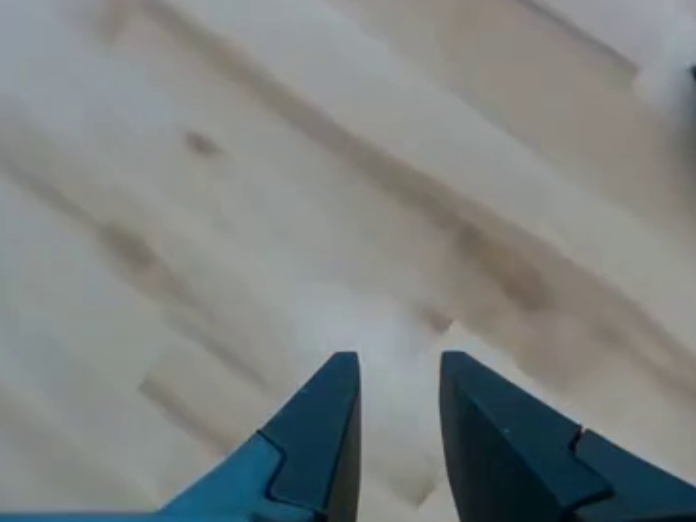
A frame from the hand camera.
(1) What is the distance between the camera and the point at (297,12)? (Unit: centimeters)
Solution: 31.0
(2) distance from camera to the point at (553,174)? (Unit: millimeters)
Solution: 295
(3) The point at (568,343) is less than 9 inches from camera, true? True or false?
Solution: false
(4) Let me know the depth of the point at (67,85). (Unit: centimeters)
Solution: 33.1
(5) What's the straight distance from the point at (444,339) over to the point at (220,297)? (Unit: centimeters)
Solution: 11.7
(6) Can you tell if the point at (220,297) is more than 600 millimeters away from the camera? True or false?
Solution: false
